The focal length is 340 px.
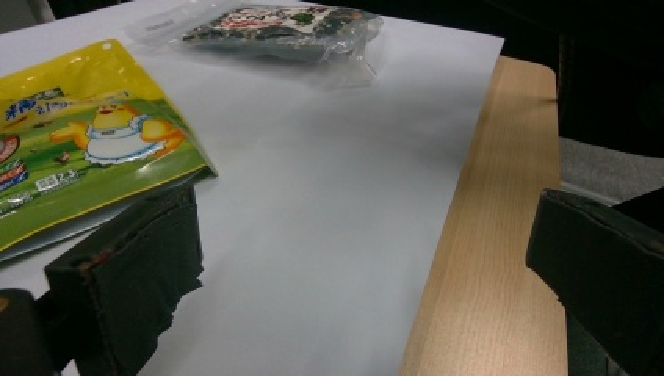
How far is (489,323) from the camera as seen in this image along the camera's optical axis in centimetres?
17.6

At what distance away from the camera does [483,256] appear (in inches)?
8.21

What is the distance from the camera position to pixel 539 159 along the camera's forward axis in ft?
0.94

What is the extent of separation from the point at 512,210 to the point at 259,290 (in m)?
0.18

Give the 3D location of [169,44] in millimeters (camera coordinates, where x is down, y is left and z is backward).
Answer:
(-151, 170, -355)

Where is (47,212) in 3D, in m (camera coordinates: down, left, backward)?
(0.012, 0.141, -0.167)

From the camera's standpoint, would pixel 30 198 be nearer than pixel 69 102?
Yes

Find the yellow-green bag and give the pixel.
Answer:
(71,148)

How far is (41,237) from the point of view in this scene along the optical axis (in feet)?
0.55

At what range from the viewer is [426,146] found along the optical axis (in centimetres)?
26.1

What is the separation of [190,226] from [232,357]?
83 millimetres

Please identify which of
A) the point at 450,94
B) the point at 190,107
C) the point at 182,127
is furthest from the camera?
the point at 450,94

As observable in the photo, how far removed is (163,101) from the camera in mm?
261

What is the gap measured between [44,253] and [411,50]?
383 mm

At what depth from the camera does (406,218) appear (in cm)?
20.4

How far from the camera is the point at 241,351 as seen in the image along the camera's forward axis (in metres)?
0.14

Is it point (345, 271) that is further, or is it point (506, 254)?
point (506, 254)

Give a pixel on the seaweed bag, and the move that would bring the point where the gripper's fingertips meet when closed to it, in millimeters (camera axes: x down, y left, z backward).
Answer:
(273, 27), offset (-167, 68, -223)

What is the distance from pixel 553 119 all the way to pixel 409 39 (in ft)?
0.64
